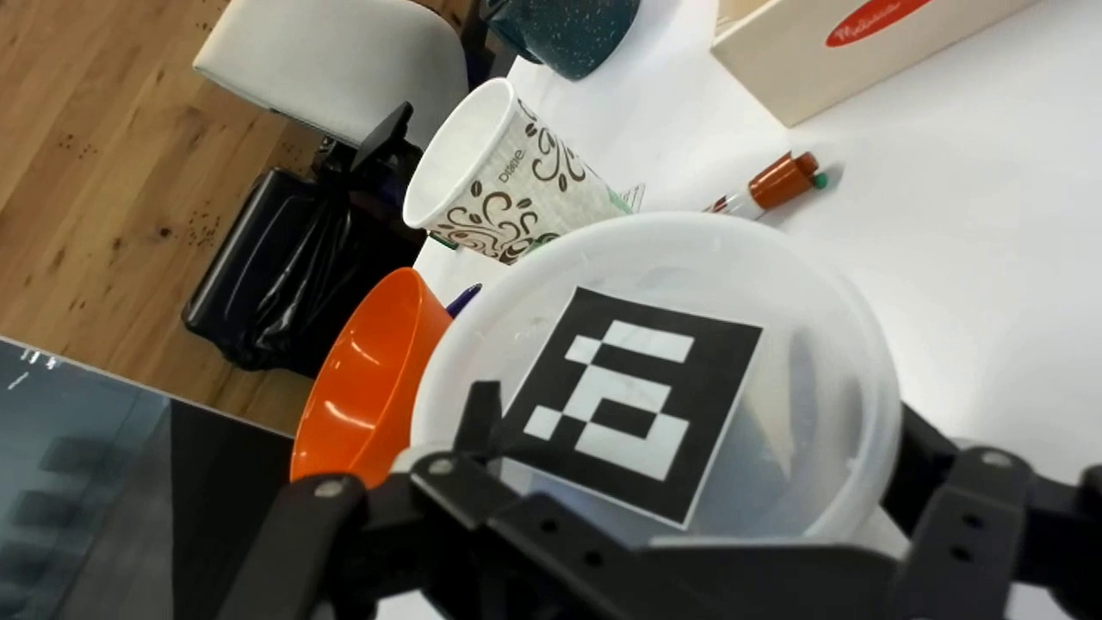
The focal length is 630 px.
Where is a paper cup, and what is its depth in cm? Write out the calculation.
Pixel: (506, 190)
Edges: (457, 243), (561, 141)
Apparent size = √((561 - 457)² + (243 - 141)²) = 146 px
True size ≈ 7.6 cm
Depth = focal length × true size / apparent size = 630 × 7.6 / 146 = 32.8 cm
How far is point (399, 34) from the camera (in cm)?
149.1
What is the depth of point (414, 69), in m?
1.513
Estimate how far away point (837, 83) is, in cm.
28.1
